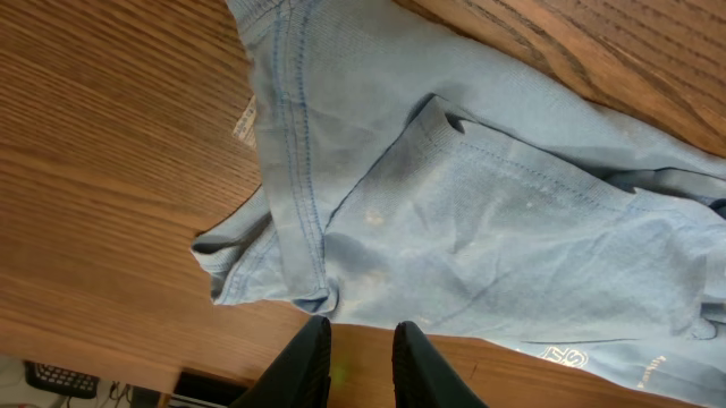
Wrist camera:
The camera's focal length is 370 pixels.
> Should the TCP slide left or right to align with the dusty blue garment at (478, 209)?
For the dusty blue garment at (478, 209), it's right.
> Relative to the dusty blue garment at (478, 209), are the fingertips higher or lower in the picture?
The fingertips are lower in the picture.
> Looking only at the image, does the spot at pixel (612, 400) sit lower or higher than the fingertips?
In the image, the spot at pixel (612, 400) appears lower than the fingertips.
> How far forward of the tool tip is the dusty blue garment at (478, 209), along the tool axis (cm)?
Something like 8.2 cm.
